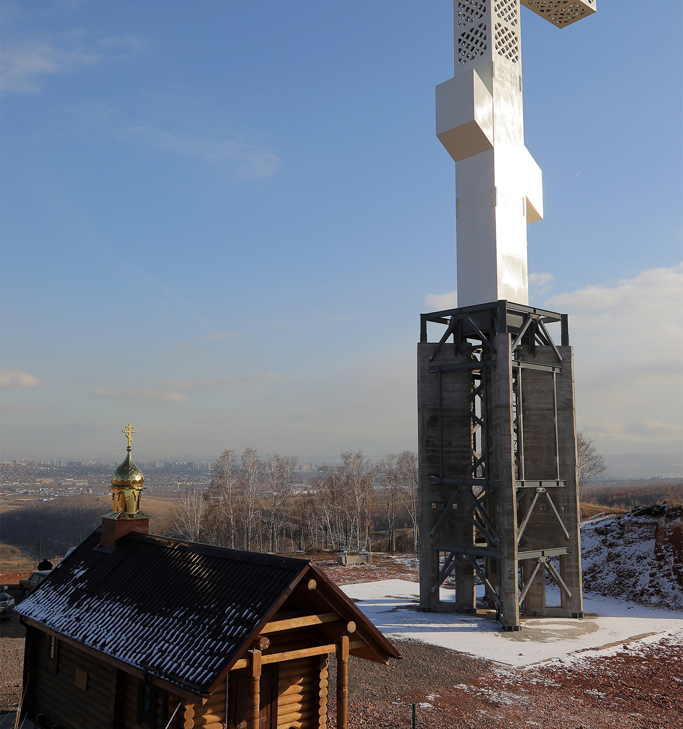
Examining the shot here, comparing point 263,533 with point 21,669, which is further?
point 263,533

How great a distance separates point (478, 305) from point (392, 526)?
2344 cm

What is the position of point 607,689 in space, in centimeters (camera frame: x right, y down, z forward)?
(551, 674, 1227)

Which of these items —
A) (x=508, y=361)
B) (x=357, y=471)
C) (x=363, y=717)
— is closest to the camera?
(x=363, y=717)

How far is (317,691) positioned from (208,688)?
2.85 metres

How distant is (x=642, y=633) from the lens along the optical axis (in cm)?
1691

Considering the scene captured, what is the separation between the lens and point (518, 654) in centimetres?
1463

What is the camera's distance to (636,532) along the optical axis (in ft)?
87.4

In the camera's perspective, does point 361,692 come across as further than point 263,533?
No

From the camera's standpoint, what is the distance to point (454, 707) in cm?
1126

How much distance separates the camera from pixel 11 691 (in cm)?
1238

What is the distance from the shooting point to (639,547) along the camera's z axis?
25219mm

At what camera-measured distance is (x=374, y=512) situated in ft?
260

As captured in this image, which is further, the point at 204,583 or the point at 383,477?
the point at 383,477

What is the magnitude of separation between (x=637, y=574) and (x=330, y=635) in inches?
776

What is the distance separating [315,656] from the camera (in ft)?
27.7

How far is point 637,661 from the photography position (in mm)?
14203

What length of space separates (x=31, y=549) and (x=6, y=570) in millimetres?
37455

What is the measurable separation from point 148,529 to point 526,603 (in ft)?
42.8

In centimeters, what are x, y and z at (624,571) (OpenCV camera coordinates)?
(1147, 838, 2402)

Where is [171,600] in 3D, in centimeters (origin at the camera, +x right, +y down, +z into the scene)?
(-240, 333, 837)

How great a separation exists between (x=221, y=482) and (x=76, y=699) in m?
30.4

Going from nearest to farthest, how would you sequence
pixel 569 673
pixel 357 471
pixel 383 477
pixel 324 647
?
1. pixel 324 647
2. pixel 569 673
3. pixel 357 471
4. pixel 383 477
